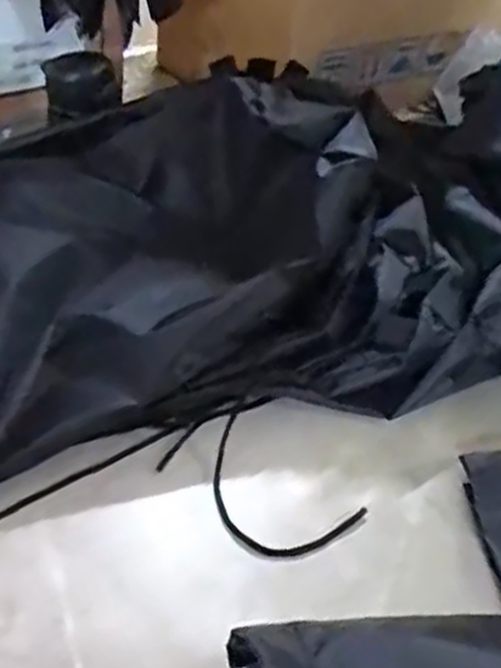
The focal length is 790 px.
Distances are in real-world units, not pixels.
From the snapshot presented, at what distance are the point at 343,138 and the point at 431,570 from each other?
0.333 metres

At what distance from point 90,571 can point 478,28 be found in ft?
2.815

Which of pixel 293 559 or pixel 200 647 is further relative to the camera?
pixel 293 559

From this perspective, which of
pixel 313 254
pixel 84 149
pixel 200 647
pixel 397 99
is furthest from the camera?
pixel 397 99

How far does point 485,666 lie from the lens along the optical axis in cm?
33.1

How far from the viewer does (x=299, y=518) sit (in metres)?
0.500

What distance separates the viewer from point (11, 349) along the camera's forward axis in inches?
20.75

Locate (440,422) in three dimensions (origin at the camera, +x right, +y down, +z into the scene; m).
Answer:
(0.140, 0.066, 0.586)

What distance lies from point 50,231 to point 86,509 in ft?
0.798

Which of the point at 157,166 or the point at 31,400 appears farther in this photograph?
the point at 157,166

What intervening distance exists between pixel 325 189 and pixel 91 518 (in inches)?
11.75

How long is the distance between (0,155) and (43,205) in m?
0.071

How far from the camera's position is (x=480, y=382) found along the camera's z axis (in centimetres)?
61.9

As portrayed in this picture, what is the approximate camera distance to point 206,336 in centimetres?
54.7

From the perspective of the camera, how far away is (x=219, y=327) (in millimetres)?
551

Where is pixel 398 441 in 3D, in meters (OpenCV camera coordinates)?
(0.105, 0.077, 0.565)

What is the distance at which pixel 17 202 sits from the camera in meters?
0.637

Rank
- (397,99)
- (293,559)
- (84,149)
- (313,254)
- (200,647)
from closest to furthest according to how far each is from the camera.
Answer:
(200,647), (293,559), (313,254), (84,149), (397,99)

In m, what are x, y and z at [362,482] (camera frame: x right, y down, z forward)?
(0.075, 0.100, 0.532)

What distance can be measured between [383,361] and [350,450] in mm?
66

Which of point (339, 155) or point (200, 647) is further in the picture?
point (339, 155)

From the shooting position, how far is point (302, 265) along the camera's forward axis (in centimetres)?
57.3

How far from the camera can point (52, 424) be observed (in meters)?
0.511
